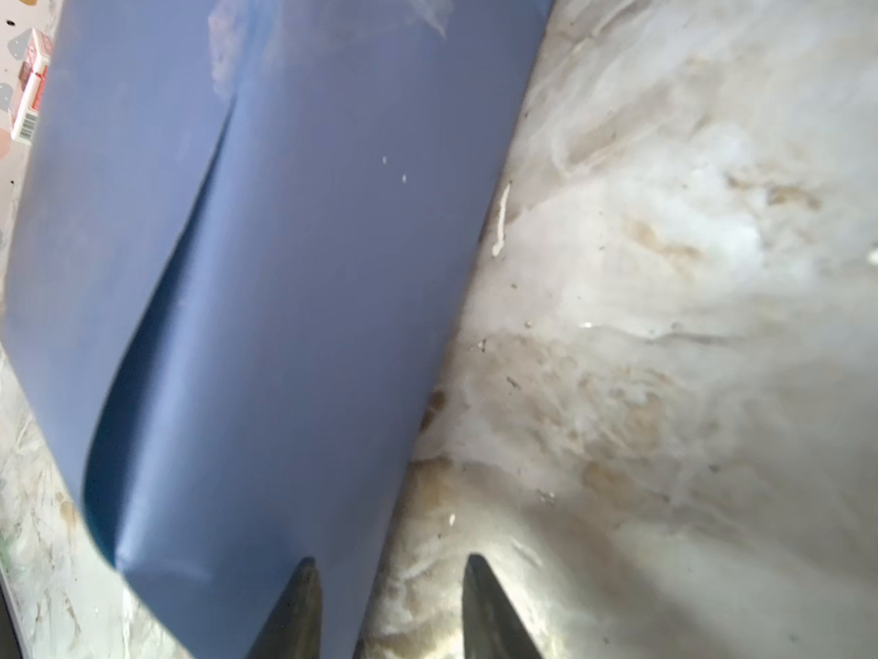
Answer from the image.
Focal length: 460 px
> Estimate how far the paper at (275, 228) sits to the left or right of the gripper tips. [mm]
19 mm left
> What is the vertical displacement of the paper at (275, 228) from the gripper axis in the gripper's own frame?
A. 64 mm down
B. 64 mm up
B
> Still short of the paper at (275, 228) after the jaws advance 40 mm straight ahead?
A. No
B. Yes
A
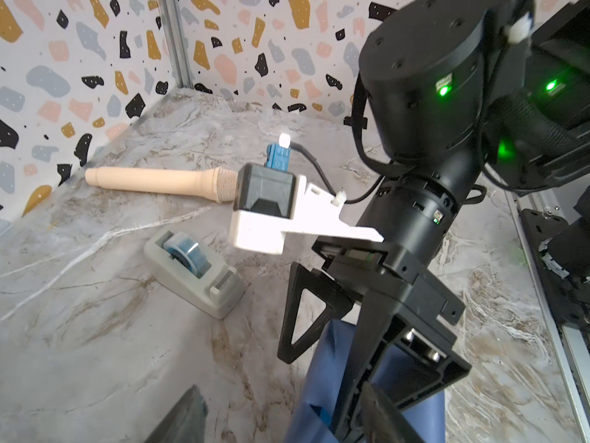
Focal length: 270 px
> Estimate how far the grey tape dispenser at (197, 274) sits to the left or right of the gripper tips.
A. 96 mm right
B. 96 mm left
B
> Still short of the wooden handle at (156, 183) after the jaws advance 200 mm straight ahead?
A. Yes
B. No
A
